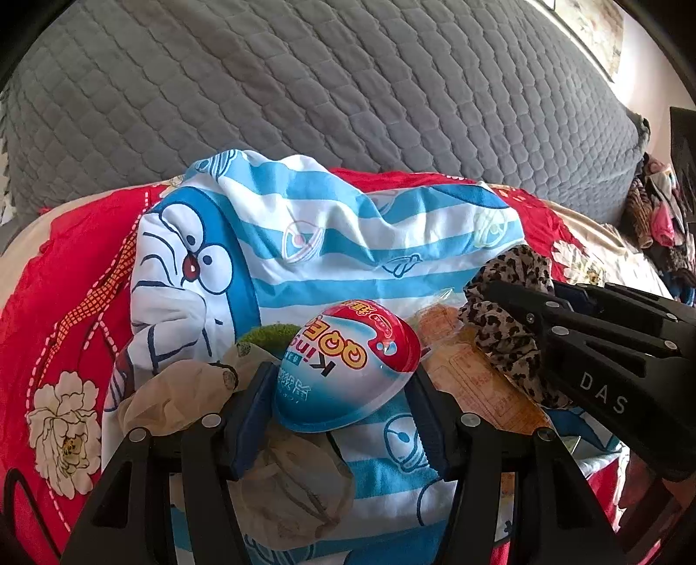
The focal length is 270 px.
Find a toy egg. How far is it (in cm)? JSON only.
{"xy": [353, 356], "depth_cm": 9.2}
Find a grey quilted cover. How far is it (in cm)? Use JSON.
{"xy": [412, 87], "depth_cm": 32.7}
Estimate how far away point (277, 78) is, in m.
0.28
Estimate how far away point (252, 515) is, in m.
0.07
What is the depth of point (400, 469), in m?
0.12
